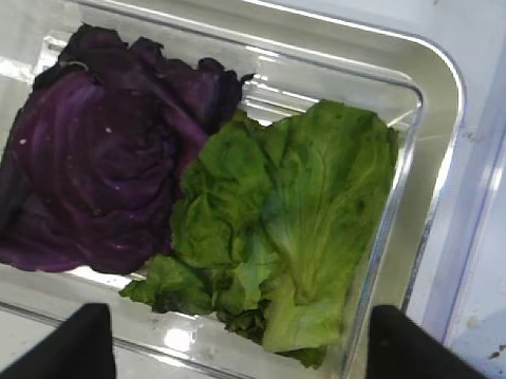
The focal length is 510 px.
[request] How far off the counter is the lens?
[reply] 0.257 m
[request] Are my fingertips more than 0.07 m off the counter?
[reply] Yes
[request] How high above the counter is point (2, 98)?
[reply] 0.000 m
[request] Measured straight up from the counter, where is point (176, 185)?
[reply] 0.032 m
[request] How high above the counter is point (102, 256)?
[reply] 0.021 m
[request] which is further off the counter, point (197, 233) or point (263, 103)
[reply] Point (197, 233)
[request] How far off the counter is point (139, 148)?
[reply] 0.043 m
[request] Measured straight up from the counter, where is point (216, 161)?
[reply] 0.042 m
